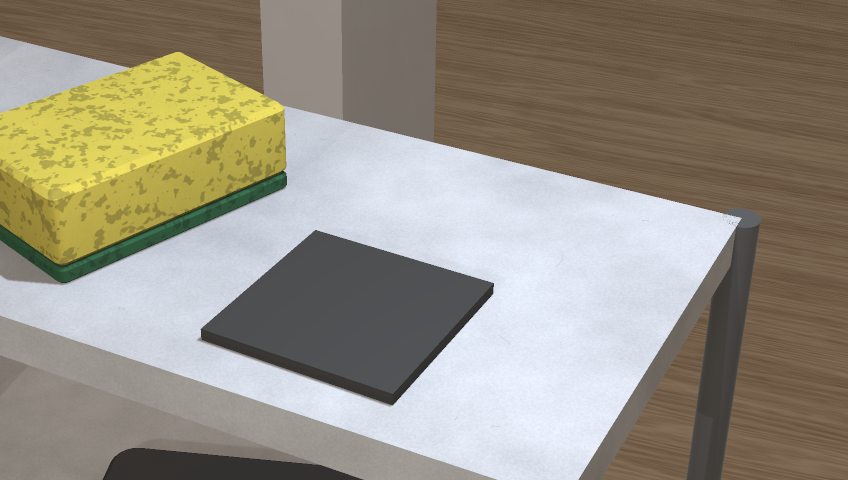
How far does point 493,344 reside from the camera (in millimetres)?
467

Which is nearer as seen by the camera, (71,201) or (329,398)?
(329,398)

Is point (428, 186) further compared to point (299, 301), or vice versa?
point (428, 186)

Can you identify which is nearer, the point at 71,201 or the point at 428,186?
the point at 71,201

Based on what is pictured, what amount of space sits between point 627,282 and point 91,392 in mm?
279

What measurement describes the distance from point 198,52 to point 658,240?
8.939 ft

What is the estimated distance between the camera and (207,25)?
10.757 feet

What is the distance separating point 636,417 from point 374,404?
0.265 feet

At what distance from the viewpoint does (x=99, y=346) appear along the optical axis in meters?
0.46

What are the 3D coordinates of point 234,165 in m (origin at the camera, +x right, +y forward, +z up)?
(-0.065, 0.523, 0.025)

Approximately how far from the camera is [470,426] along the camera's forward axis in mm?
432

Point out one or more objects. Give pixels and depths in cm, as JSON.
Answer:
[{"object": "tile", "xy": [350, 315], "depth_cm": 47.1}]

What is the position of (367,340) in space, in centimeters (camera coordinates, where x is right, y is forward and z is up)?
(-1.7, 46.0, -3.0)

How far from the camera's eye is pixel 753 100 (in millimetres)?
3013

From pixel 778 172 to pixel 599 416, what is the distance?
2407 mm

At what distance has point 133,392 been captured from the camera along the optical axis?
464 mm

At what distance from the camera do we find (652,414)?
7.072 ft

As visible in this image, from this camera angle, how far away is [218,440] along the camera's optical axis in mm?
644
